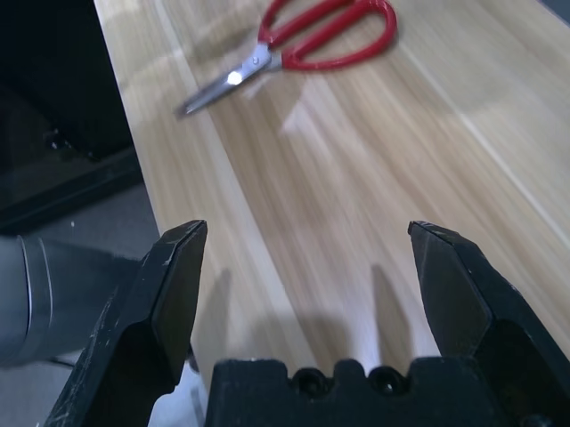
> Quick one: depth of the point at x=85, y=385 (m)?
0.064 m
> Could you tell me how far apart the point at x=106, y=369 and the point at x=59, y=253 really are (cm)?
25.1 cm
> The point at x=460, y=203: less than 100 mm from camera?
no
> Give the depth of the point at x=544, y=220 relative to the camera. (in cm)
17.3 cm
